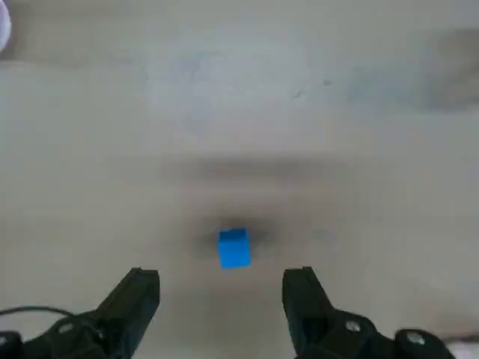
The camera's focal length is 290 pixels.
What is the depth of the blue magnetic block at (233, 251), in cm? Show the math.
True size ≈ 4.7 cm
Endpoints: (231, 230), (236, 267)
Apparent size = sqrt((236 - 231)^2 + (267 - 230)^2) = 37 px
Depth = focal length * true size / apparent size = 290 * 4.7 / 37 = 36.8 cm
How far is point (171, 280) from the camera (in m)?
0.390
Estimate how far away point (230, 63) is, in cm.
33.4
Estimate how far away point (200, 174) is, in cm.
36.0
